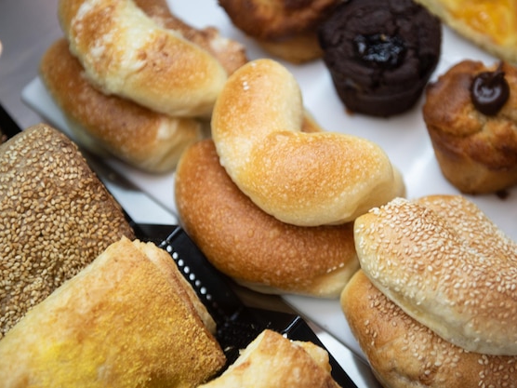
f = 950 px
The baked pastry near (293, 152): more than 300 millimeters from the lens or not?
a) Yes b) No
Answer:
a) Yes
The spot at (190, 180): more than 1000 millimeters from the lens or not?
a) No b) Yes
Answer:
a) No
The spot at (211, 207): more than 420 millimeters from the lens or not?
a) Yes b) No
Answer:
a) Yes
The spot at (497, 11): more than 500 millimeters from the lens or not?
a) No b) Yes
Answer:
b) Yes
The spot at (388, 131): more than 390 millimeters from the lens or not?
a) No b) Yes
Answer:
b) Yes
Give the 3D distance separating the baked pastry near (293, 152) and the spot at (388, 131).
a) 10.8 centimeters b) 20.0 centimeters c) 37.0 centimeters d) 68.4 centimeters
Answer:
a) 10.8 centimeters
